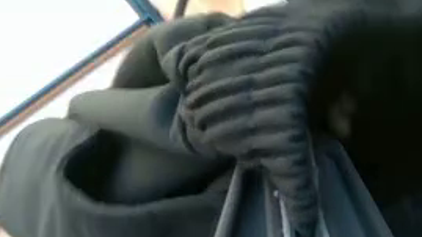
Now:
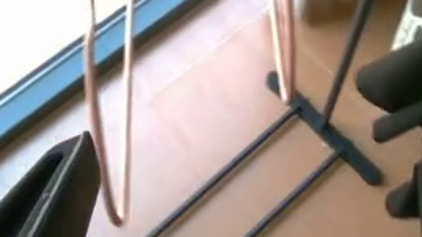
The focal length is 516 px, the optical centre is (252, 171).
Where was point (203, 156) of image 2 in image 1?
[41, 57]
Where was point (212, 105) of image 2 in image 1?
[55, 3]
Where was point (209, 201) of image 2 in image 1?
[45, 105]
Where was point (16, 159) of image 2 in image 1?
out of view
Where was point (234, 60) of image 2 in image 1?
out of view
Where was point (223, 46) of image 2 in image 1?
out of view
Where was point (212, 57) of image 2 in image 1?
out of view
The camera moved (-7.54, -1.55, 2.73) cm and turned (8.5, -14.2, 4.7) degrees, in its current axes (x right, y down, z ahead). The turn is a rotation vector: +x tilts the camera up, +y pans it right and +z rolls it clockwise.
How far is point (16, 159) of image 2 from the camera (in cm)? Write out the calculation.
In image 1: out of view, so can't triangulate
Estimated depth: about 138.5 cm
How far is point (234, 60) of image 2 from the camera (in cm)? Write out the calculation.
In image 1: out of view, so can't triangulate
Estimated depth: about 147.3 cm
